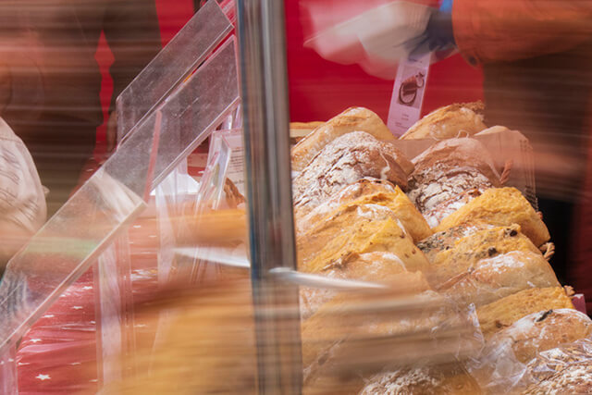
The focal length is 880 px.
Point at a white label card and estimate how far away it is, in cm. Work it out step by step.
Position in the image: (408, 93)
Opposite edges: (396, 135), (425, 54)
Apparent size = √((425 - 396)² + (135 - 54)²) = 86 px
True size ≈ 13.9 cm
Depth = focal length × true size / apparent size = 880 × 13.9 / 86 = 142.2 cm
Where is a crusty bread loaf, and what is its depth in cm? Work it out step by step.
Position in the image: (378, 199)
Opposite edges: (296, 218), (421, 215)
Apparent size = √((421 - 296)² + (218 - 215)²) = 125 px
True size ≈ 14.7 cm
Depth = focal length × true size / apparent size = 880 × 14.7 / 125 = 103.5 cm
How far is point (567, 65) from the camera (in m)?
1.06
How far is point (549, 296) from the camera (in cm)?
92.1
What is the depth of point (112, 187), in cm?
72.4
